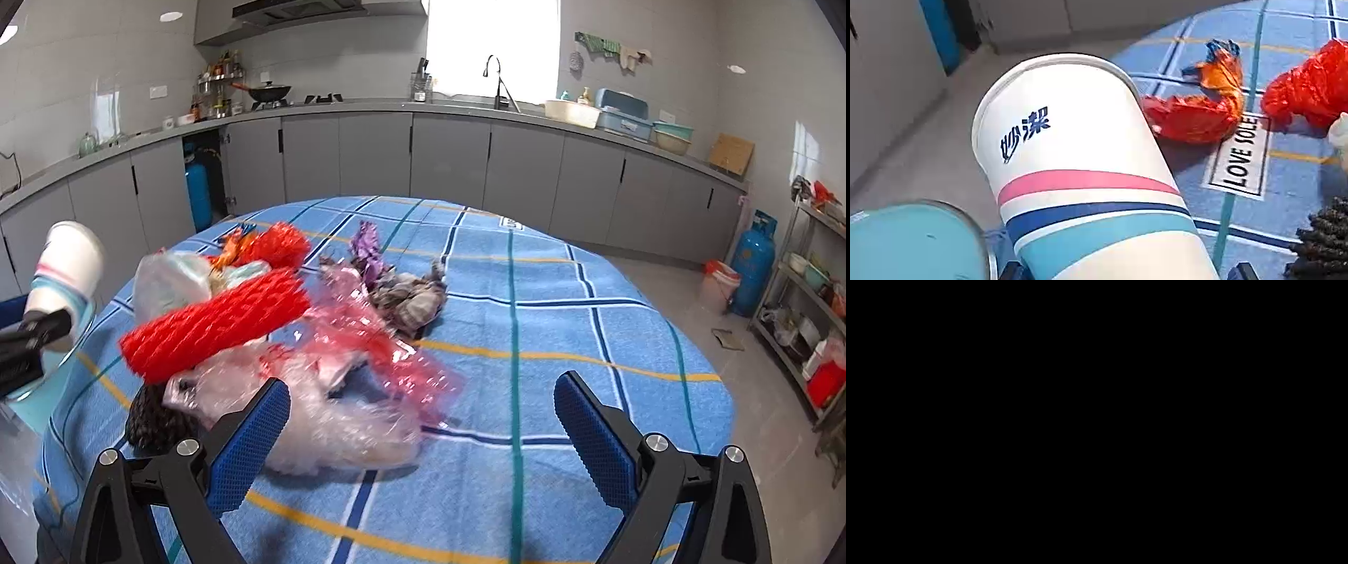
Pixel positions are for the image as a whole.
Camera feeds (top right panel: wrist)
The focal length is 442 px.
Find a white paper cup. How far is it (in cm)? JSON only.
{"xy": [1087, 201], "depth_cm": 11.3}
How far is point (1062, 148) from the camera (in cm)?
12.2
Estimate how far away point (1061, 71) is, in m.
0.137
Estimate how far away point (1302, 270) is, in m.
0.188
